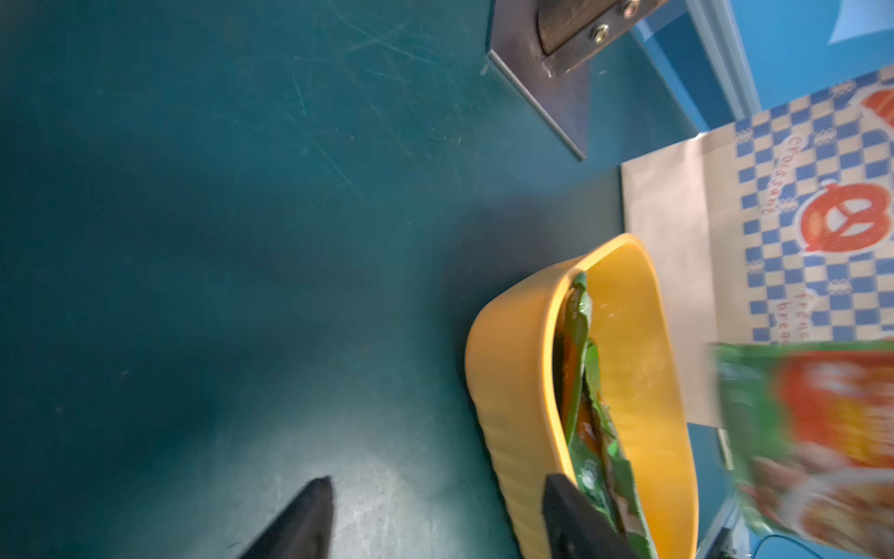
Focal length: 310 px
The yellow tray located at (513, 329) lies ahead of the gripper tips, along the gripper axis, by 6.0 cm.
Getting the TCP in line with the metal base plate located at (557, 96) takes 9.6 cm right and 11.0 cm up.
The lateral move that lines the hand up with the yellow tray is 3.3 cm right.
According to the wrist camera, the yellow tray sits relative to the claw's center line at 1.0 cm up.
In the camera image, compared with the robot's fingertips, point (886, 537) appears lower.
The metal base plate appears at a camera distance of 25.9 cm.
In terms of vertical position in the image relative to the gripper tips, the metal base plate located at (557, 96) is further up.
